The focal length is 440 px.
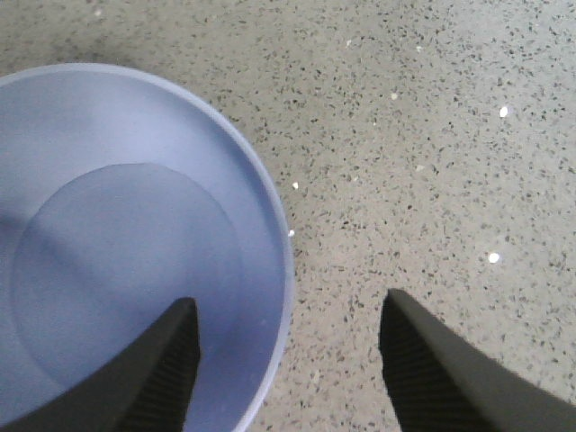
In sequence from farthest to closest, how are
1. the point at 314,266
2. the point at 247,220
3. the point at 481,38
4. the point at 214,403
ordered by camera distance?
the point at 481,38
the point at 314,266
the point at 247,220
the point at 214,403

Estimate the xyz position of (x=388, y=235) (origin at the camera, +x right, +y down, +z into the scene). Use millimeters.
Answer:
(49, 14, 222)

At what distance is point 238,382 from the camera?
0.543 ft

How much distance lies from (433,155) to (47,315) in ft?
0.66

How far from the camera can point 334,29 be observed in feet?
0.79

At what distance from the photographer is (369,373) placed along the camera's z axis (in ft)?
0.69

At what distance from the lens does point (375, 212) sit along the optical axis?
22.4 cm

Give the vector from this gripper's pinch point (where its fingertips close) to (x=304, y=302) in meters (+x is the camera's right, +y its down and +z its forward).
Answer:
(0.006, 0.015, 0.099)

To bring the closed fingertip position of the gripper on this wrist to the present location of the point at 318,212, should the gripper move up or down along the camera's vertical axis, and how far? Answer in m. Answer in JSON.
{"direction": "up", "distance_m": 0.029}

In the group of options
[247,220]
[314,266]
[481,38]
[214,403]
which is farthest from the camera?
[481,38]

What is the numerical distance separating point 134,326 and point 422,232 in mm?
146

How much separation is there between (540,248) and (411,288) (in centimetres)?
6.8

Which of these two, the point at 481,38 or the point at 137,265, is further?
the point at 481,38

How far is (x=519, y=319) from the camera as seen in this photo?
217 millimetres

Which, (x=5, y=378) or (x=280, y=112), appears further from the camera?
(x=280, y=112)

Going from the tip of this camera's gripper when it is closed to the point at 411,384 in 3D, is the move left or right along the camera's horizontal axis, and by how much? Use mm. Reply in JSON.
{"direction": "right", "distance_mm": 25}

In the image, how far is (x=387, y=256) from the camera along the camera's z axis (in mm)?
221

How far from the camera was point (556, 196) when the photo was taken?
0.746ft

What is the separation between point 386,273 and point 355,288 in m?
0.02

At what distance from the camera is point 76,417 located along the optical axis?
65 millimetres

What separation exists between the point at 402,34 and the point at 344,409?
0.642ft

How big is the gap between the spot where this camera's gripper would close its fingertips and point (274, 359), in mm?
38

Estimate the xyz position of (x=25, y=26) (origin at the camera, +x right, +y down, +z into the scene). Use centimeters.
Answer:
(-14.3, -9.7, 23.9)

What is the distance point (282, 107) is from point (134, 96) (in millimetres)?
82

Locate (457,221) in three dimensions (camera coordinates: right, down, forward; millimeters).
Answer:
(84, 8, 224)

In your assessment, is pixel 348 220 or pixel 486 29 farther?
pixel 486 29

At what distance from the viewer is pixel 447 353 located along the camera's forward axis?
82mm
